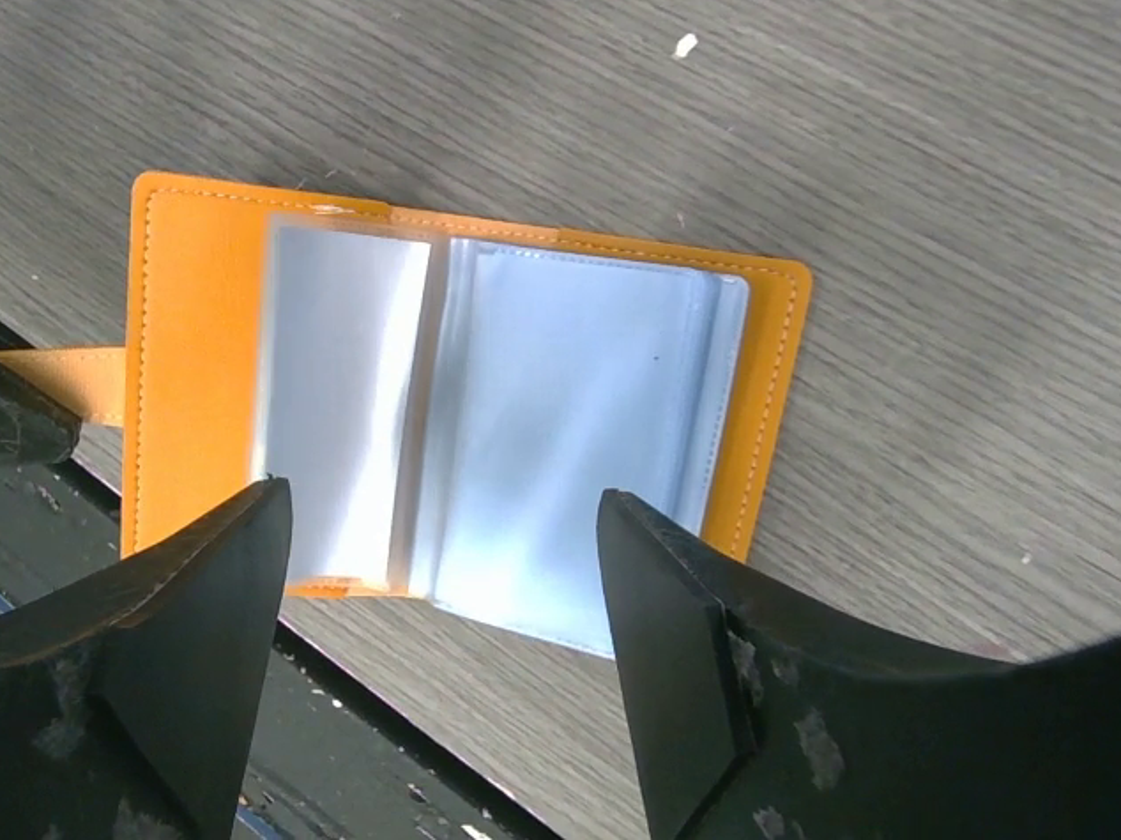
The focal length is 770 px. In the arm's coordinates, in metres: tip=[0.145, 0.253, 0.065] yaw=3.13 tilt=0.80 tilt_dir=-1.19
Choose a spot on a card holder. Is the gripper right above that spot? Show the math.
Card holder: pixel (582, 398)
Spot straight below the gripper: (485, 472)
Gap right in the image ≈ 0.021 m
Gap up in the image ≈ 0.018 m
Image right, in the arm's axes = (cos(yaw), sin(yaw)) = (cos(3.13), sin(3.13)) = (-1.000, 0.012)
Image up, in the arm's axes = (-sin(yaw), cos(yaw)) = (-0.012, -1.000)
Move = gap right * image right + gap up * image up = 0.021 * (-1.000, 0.012) + 0.018 * (-0.012, -1.000) = (-0.021, -0.018) m
Target = tip + move = (0.145, 0.253) + (-0.021, -0.018) = (0.124, 0.235) m
Distance to move = sqrt((-0.021)^2 + (-0.018)^2) = 0.028 m
Lined up (within 0.02 m)? 0.028 >= 0.02, so no
